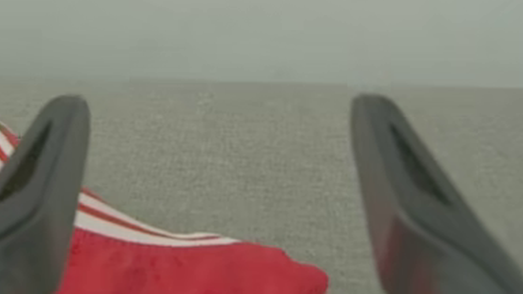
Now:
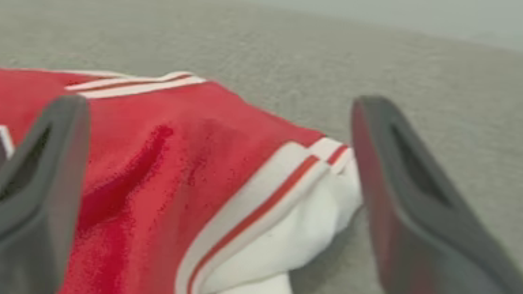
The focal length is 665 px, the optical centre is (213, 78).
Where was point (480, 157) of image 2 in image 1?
[225, 188]
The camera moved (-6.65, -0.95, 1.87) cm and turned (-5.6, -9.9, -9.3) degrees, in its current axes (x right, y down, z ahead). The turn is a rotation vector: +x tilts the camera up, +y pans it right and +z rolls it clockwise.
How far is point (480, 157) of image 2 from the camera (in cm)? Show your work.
In image 1: (225, 188)
Lens distortion: small
Corrected for the turn = (225, 188) rotated by (5.6, 9.9, 9.3) degrees = (327, 133)
Parallax in x = 327 - 480 = -153 px
Pixels from centre = 327 - 213 = 114 px
Depth = (focal length * move right - pixels from centre * move ahead) / parallax = (665 * (-6.65) - 114 * 1.87) / (-153) = (-4422.25 - 213.18) / (-153) = -4635.43 / (-153) = 30.3 cm
